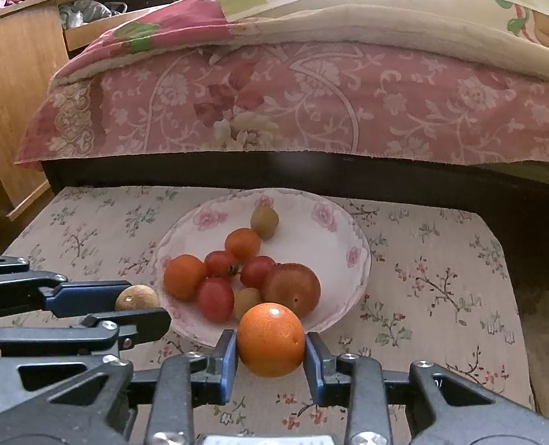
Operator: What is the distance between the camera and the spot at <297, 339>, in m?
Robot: 0.130 metres
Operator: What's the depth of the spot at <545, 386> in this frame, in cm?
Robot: 37.0 centimetres
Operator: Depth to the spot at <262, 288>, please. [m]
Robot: 0.249 metres
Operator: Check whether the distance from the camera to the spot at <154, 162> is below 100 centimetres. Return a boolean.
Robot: True
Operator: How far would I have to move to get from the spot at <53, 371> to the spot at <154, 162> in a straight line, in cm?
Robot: 35.9 centimetres
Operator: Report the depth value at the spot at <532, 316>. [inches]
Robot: 17.1 inches
